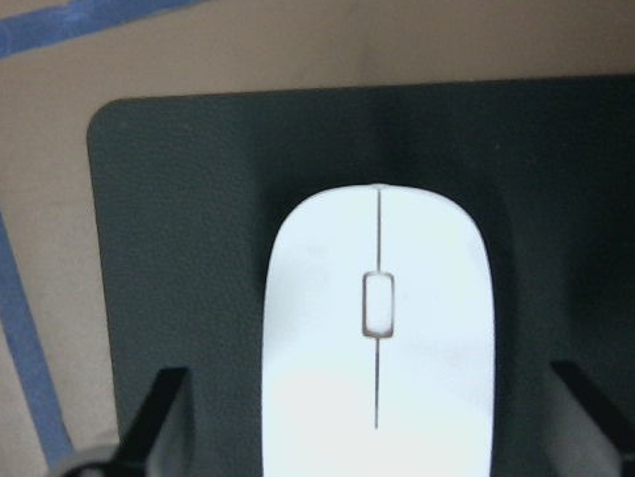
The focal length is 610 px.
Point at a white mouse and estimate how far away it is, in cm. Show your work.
Pixel: (378, 381)
Endpoints: (264, 331), (493, 331)
Apparent size = 493 - 264 = 229 px
Actual size: about 5.7 cm
Distance = focal length * actual size / apparent size = 610 * 5.7 / 229 = 15.2 cm
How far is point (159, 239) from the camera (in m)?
0.174
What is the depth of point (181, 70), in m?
0.167
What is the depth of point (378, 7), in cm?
16.0
